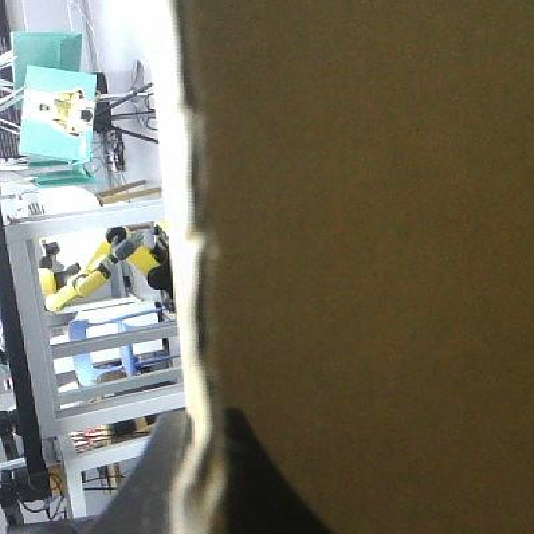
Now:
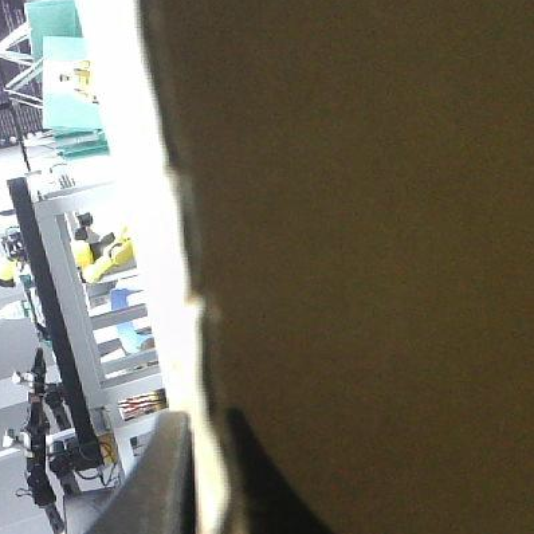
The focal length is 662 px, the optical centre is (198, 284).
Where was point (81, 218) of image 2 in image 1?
[47, 246]
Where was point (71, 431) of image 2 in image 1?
[21, 460]
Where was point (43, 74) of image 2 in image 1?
[23, 102]
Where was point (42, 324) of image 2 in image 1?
[1, 348]
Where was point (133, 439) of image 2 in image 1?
[83, 473]
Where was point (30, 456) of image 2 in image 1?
out of view
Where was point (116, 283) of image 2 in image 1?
[76, 315]
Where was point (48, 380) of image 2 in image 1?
[0, 407]
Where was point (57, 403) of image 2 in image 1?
[6, 431]
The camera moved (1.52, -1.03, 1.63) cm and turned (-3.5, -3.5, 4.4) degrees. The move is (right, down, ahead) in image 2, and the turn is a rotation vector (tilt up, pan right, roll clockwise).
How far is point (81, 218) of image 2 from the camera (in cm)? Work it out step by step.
Same point in image 1: (47, 246)
Lens distortion: small
Without the rotation = (47, 246) rotated by (3.5, 3.5, -4.4) degrees = (84, 216)
Parallax in x = 84 − 81 = 3 px, too small to triangulate
Depth ≈ 351.5 cm
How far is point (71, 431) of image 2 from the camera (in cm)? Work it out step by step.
Same point in image 1: (21, 460)
Lens distortion: small
Without the rotation = (21, 460) rotated by (3.5, 3.5, -4.4) degrees = (78, 426)
Parallax in x = 78 − 71 = 7 px, too small to triangulate
Depth ≈ 188.0 cm
